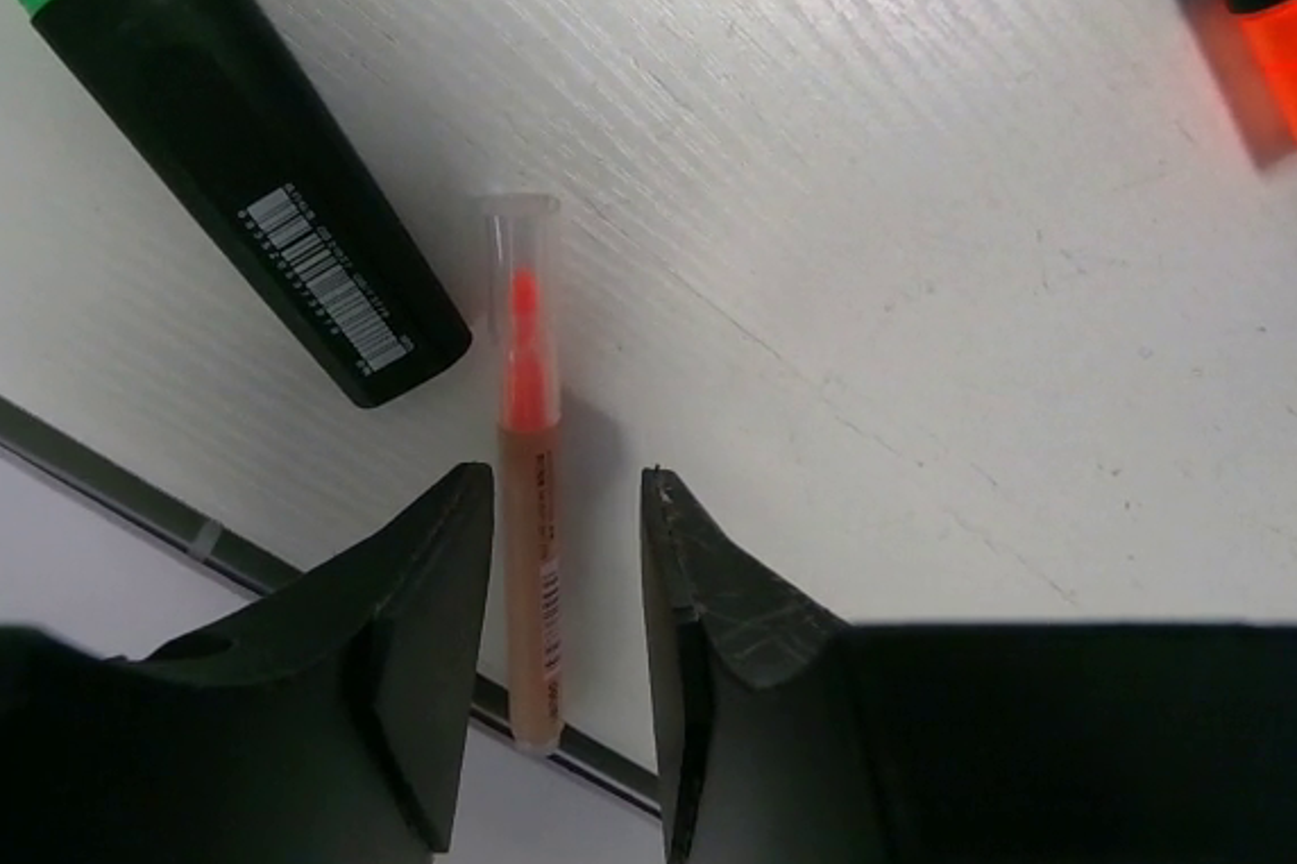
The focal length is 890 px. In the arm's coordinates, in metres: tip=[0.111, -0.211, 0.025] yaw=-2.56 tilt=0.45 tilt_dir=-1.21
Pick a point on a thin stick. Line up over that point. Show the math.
Thin stick: pixel (531, 513)
Where the gripper would land: (558, 450)
Gap right in the image ≈ -0.005 m
Gap up in the image ≈ -0.012 m
Image right, in the arm's axes = (cos(yaw), sin(yaw)) = (cos(-2.56), sin(-2.56)) = (-0.836, -0.549)
Image up, in the arm's axes = (-sin(yaw), cos(yaw)) = (0.549, -0.836)
Move = gap right × image right + gap up × image up = -0.005 × (-0.836, -0.549) + (-0.012) × (0.549, -0.836) = (-0.002, 0.013) m
New position = tip + move = (0.111, -0.211) + (-0.002, 0.013) = (0.109, -0.198) m
Distance to move = √((-0.002)² + 0.013²) = 0.013 m
Lined up before the move (within 0.02 m)? 0.013 < 0.02, so yes
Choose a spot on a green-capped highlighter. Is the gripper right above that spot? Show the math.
Green-capped highlighter: pixel (227, 128)
Where the gripper would land: (558, 450)
Gap right in the image ≈ -0.045 m
Gap up in the image ≈ 0.059 m
Image right, in the arm's axes = (cos(yaw), sin(yaw)) = (cos(-2.56), sin(-2.56)) = (-0.836, -0.549)
Image up, in the arm's axes = (-sin(yaw), cos(yaw)) = (0.549, -0.836)
Move = gap right × image right + gap up × image up = -0.045 × (-0.836, -0.549) + 0.059 × (0.549, -0.836) = (0.070, -0.025) m
New position = tip + move = (0.111, -0.211) + (0.070, -0.025) = (0.181, -0.236) m
Distance to move = √(0.070² + (-0.025)²) = 0.074 m
Lined up (within 0.02 m)? 0.074 ≥ 0.02, so no
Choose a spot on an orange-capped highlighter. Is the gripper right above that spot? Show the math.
Orange-capped highlighter: pixel (1282, 39)
Where the gripper would land: (558, 450)
Gap right in the image ≈ 0.106 m
Gap up in the image ≈ 0.069 m
Image right, in the arm's axes = (cos(yaw), sin(yaw)) = (cos(-2.56), sin(-2.56)) = (-0.836, -0.549)
Image up, in the arm's axes = (-sin(yaw), cos(yaw)) = (0.549, -0.836)
Move = gap right × image right + gap up × image up = 0.106 × (-0.836, -0.549) + 0.069 × (0.549, -0.836) = (-0.051, -0.116) m
New position = tip + move = (0.111, -0.211) + (-0.051, -0.116) = (0.060, -0.327) m
Distance to move = √((-0.051)² + (-0.116)²) = 0.127 m
Lined up (within 0.02 m)? 0.127 ≥ 0.02, so no
